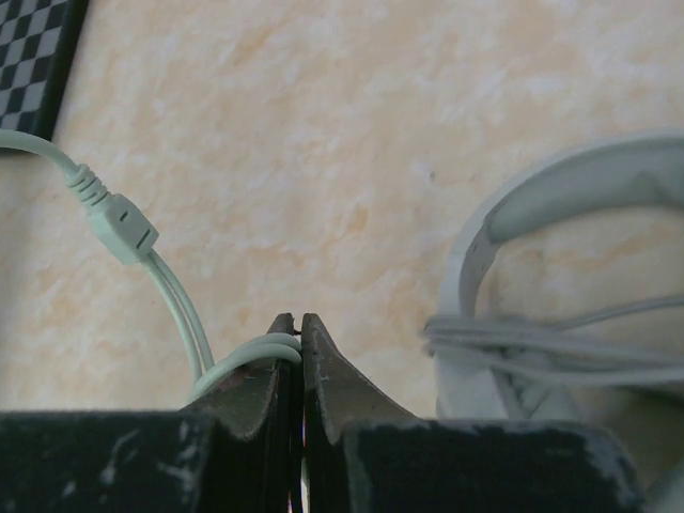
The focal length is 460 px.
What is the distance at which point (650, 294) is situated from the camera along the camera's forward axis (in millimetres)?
244

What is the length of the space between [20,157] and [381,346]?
0.511 meters

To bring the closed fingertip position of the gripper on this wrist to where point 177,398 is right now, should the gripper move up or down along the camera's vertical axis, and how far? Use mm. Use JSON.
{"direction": "down", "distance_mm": 90}

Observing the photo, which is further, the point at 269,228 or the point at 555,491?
the point at 269,228

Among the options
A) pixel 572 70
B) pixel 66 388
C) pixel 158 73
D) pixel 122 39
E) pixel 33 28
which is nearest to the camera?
pixel 572 70

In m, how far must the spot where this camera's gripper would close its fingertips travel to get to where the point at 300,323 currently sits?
0.176

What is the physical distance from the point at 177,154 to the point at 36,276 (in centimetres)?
21.4

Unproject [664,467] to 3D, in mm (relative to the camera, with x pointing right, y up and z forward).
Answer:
(152, -100, 225)

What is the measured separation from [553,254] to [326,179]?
16.1 centimetres

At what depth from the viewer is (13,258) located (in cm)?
49.5

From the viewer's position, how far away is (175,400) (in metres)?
0.355

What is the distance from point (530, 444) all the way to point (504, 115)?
0.295 meters

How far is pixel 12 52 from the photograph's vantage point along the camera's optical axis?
0.561 meters

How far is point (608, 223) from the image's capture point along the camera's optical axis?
10.20 inches

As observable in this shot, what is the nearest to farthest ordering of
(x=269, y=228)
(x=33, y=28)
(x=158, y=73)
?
(x=269, y=228), (x=158, y=73), (x=33, y=28)

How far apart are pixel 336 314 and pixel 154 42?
0.363 metres

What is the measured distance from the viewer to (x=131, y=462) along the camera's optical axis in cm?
3.1

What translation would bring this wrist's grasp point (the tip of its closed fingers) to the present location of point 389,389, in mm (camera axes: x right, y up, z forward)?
(43, -61, 140)

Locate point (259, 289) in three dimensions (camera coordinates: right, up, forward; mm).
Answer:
(-63, -25, 346)

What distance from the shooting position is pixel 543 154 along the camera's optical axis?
0.282 meters

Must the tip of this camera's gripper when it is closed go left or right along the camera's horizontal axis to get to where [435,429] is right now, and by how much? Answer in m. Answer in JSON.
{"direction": "right", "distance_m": 0.021}

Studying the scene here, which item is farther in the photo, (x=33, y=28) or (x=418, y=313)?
(x=33, y=28)

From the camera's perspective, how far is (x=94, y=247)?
43.8cm

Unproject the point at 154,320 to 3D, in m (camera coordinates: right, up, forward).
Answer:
(-0.160, -0.054, 0.384)

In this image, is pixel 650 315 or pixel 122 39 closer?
pixel 650 315

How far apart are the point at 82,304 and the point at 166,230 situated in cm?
11.8

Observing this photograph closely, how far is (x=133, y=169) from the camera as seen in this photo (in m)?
0.439
